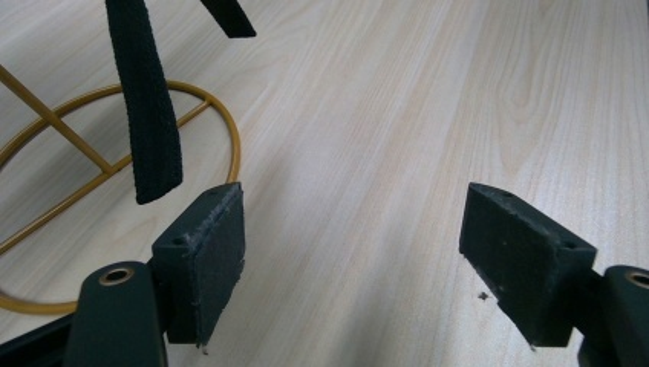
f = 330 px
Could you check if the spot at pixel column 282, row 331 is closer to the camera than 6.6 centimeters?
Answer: nope
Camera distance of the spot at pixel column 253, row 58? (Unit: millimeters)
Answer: ~245 millimeters
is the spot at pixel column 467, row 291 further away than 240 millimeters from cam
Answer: nope
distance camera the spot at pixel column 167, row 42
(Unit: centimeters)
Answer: ~26.6 centimeters
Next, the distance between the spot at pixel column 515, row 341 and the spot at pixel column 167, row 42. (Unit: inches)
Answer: ~11.9 inches
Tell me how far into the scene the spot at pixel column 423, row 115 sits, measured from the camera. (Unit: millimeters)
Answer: ~202 millimeters
